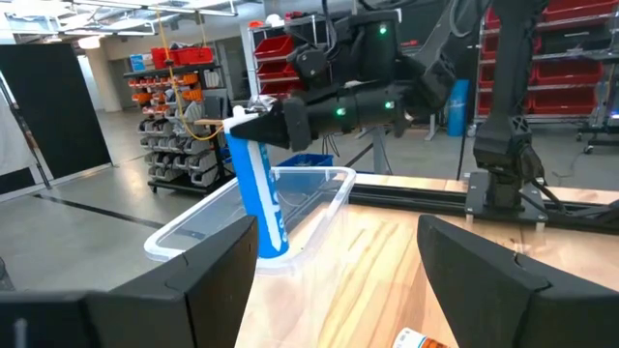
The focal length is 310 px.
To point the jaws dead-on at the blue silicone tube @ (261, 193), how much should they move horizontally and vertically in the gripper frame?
It's 8 cm to the left and 10 cm down.
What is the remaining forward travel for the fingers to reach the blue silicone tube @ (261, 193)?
Around 28 cm forward.
